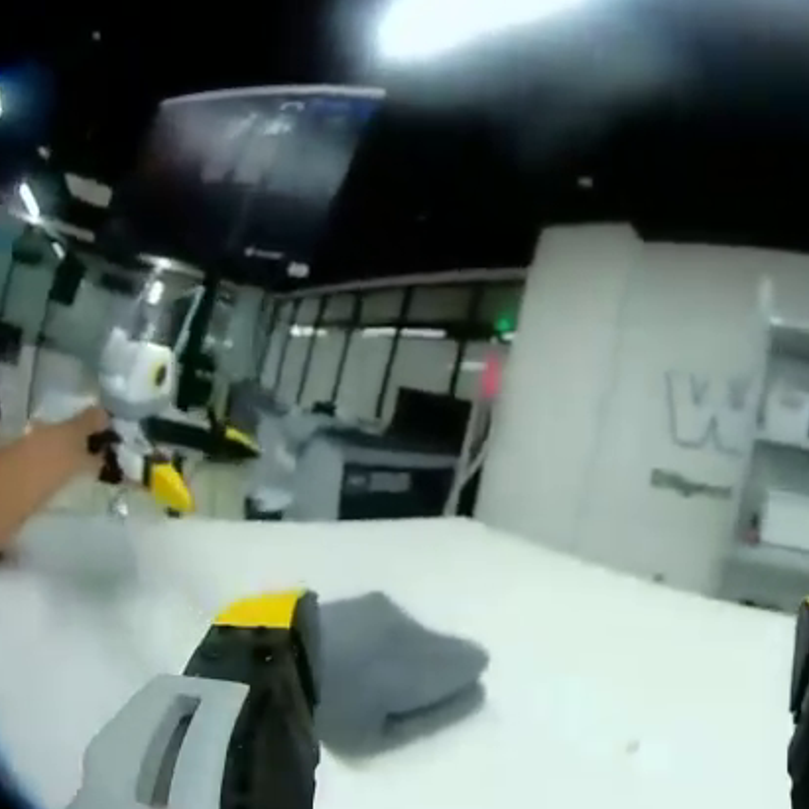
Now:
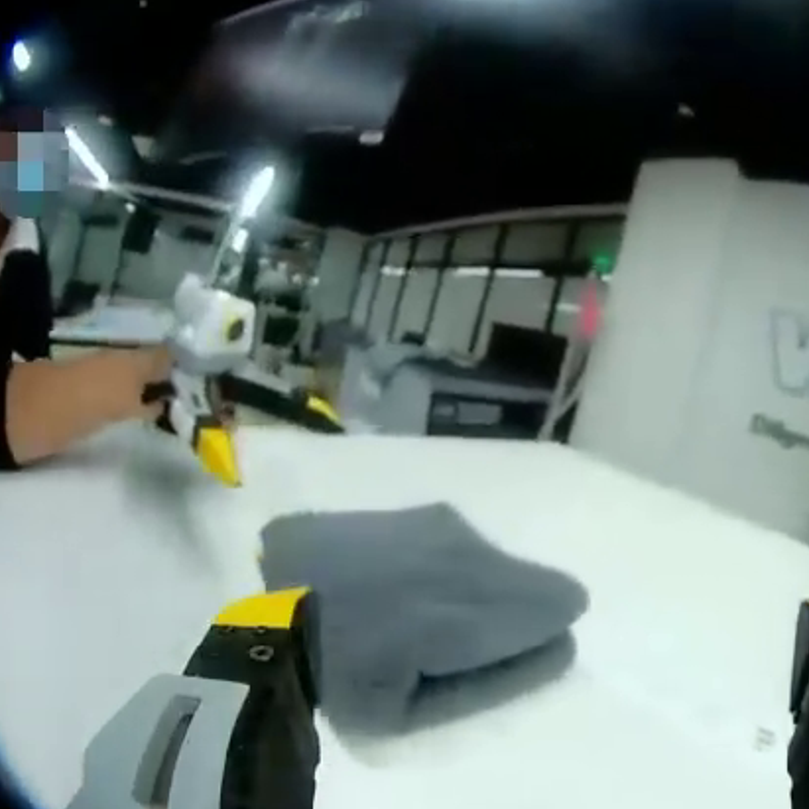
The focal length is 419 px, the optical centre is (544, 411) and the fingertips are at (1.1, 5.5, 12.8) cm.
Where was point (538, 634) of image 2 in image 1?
[455, 682]
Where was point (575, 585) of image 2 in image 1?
[479, 646]
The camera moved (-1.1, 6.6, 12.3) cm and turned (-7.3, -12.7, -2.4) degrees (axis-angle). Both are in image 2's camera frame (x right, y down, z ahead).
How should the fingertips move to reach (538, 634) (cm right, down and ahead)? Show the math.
Same point in image 1: (455, 682)
Lens distortion: too large to triangulate
Estimated depth: about 22.1 cm
Right of the camera: about -0.4 cm
Down from the camera: about 13.1 cm
From the fingertips = (right, down, depth) - fingertips = (-0.4, 13.1, 22.1) - (1.1, 5.5, 12.8) = (-1.5, 7.6, 9.3) cm
Is that point where the fingertips would close? no
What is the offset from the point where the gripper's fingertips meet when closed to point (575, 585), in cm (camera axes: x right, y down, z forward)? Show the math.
Same point in image 1: (479, 646)
Lens distortion: too large to triangulate
Estimated depth: about 26.3 cm
Right of the camera: about 2.1 cm
Down from the camera: about 11.7 cm
From the fingertips = (right, down, depth) - fingertips = (2.1, 11.7, 26.3) - (1.1, 5.5, 12.8) = (1.0, 6.2, 13.5) cm
Is that point where the fingertips would close? no
